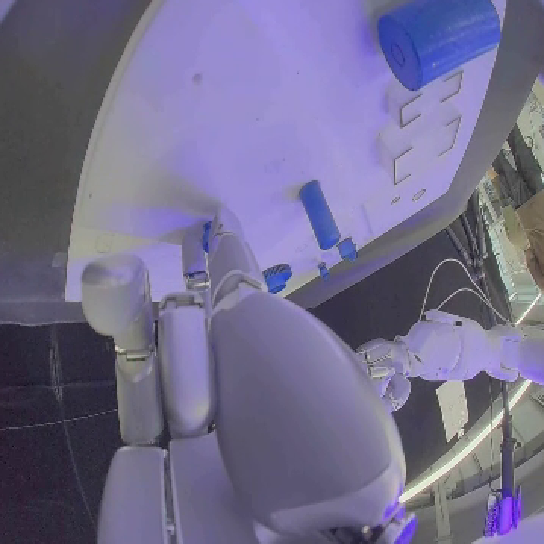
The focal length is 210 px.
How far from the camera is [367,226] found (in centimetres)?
26.9

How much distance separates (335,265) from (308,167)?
0.981 feet

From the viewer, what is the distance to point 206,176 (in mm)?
117

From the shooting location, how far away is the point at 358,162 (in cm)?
15.3

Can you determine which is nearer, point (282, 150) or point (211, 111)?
point (211, 111)

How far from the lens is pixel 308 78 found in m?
0.086

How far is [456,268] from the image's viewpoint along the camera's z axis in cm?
59.5

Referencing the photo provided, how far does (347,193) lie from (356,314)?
0.641m

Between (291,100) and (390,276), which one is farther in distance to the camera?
(390,276)

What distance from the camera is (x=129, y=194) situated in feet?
0.328

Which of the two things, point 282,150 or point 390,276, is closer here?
point 282,150

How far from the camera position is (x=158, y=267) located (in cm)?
17.2

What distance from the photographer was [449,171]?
0.704ft

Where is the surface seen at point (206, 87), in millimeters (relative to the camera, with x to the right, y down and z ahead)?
(-28, -65, 75)

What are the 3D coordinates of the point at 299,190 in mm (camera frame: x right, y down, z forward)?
(22, -53, 161)

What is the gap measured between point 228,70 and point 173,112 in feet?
0.093

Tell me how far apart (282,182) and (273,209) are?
0.028 m

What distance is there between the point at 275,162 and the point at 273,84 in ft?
0.154

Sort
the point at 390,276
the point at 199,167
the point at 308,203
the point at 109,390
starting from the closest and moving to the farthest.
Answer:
the point at 199,167
the point at 308,203
the point at 109,390
the point at 390,276

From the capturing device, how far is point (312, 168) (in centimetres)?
14.5

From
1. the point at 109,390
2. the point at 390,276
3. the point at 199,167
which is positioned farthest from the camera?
the point at 390,276

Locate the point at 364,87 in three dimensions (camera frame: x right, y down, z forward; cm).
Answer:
(5.3, -8.7, 9.6)
